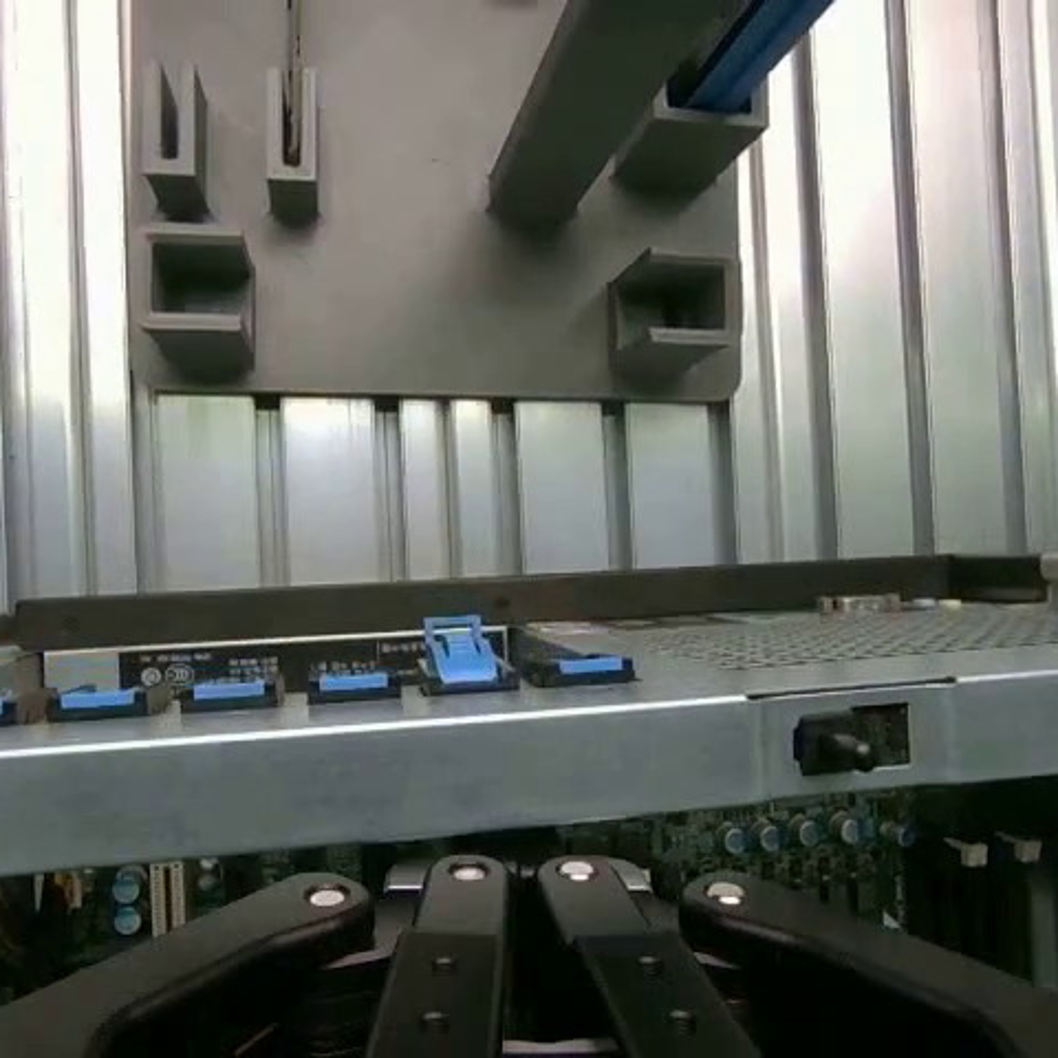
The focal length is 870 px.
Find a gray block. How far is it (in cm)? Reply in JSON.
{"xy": [175, 111], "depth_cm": 26.7}
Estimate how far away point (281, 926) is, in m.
0.094
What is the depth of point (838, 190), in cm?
32.3
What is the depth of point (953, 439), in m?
0.326
